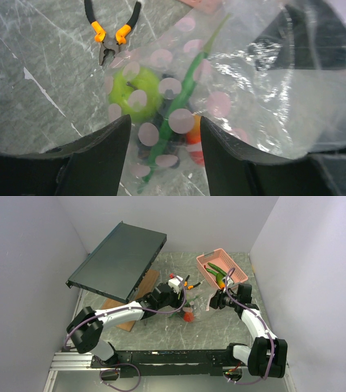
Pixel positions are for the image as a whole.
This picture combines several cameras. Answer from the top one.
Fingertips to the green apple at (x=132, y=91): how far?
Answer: around 89 millimeters
